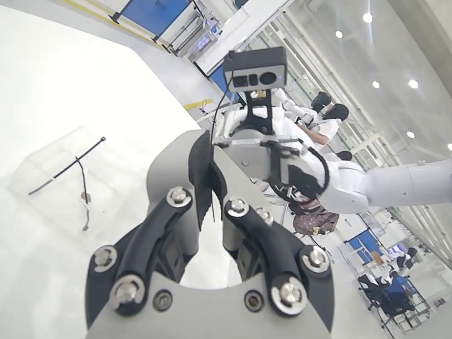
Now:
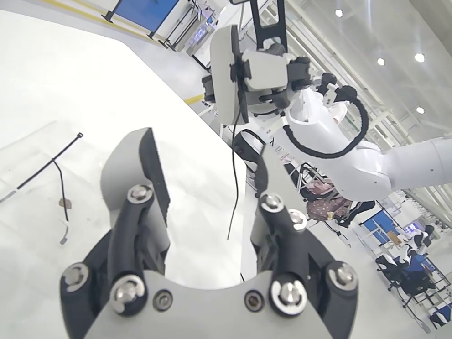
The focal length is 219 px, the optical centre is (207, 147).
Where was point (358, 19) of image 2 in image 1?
[356, 42]
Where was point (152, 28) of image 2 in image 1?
[156, 32]
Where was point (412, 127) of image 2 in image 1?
[401, 151]
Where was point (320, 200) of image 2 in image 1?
[307, 215]
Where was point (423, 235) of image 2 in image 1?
[406, 257]
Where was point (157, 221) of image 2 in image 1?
moved
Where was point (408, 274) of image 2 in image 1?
[389, 294]
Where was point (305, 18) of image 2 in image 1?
[306, 36]
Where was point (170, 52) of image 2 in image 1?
[172, 57]
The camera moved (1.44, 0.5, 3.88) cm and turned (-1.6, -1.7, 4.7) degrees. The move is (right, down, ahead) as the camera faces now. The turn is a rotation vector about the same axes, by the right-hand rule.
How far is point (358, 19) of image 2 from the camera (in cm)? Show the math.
In image 1: (356, 42)
Lens distortion: too large to triangulate
Depth by eye ≈ 421.4 cm
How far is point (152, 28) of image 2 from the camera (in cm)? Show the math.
In image 1: (156, 32)
Lens distortion: small
Corrected for the turn = (156, 32) rotated by (1.6, 1.7, -4.7) degrees = (153, 29)
Shift in x = 153 - 152 = 1 px, too small to triangulate
Depth by eye ≈ 384.7 cm
